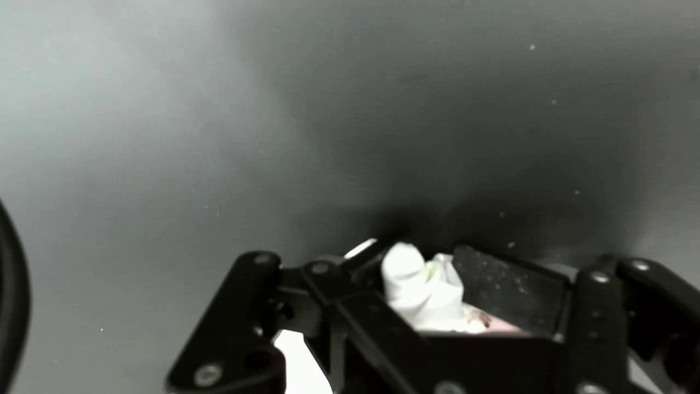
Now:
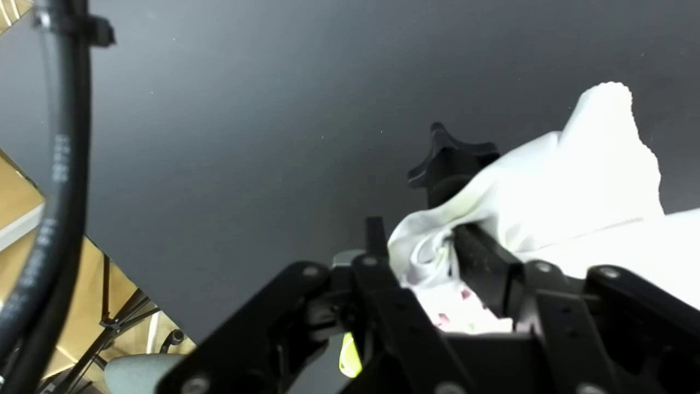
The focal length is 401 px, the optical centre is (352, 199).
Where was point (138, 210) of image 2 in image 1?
out of view
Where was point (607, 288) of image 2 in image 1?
on the gripper
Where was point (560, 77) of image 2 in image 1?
hidden
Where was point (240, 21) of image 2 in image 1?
out of view
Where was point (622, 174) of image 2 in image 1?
out of view
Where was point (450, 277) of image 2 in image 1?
moved
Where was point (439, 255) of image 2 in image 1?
moved
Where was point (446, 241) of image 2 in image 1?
moved
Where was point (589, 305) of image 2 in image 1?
on the gripper
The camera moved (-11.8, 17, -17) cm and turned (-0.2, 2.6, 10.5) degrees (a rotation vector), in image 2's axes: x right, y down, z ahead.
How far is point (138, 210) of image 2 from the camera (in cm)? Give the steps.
Same point in image 1: out of view, so can't triangulate
Estimated depth ~ 48.7 cm
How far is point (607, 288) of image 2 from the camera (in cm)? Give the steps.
Same point in image 1: it moves with the camera, so can't triangulate
Estimated depth ~ 11.3 cm
